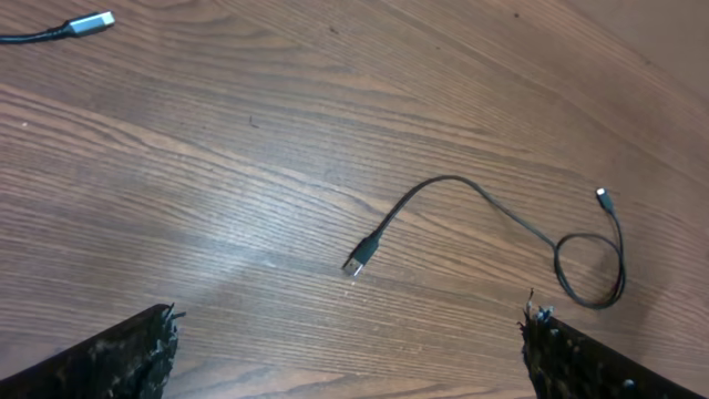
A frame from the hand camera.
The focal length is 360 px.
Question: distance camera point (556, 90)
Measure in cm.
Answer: 49.2 cm

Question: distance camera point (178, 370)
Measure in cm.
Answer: 26.6 cm

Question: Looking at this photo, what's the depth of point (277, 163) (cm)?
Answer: 31.6 cm

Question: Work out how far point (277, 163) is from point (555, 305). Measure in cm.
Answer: 37.6 cm

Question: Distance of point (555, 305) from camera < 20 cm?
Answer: nope

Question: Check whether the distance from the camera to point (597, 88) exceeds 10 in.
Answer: yep

